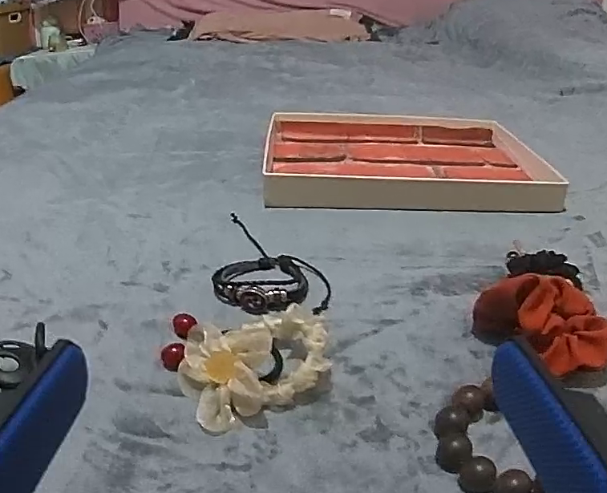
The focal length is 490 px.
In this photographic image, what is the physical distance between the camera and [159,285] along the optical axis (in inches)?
14.45

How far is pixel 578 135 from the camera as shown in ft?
2.408

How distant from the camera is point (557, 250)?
1.393ft

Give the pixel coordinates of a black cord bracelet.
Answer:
(266, 288)

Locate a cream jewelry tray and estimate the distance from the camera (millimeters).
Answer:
(414, 196), 486 millimeters

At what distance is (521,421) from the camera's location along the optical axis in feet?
0.318

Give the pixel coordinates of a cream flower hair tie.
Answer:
(254, 369)

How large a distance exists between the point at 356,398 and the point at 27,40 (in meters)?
2.428

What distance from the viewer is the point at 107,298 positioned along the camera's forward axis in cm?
34.8

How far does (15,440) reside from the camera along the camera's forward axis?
7.2cm

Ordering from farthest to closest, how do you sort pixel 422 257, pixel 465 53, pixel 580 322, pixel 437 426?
pixel 465 53 > pixel 422 257 > pixel 580 322 > pixel 437 426

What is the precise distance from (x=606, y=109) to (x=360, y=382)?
80.9 cm

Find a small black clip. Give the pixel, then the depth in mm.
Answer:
(10, 361), 250 mm

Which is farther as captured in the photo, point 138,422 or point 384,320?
point 384,320

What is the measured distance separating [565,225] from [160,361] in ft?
1.360

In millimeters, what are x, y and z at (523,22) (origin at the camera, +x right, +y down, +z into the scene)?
(757, -738, 1434)

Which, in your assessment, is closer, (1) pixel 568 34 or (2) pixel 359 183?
(2) pixel 359 183

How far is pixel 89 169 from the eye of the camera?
576 millimetres

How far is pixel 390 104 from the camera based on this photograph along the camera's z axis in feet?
2.875

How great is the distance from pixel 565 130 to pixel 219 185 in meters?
0.609

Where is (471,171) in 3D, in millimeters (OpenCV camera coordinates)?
(211, -91, 592)
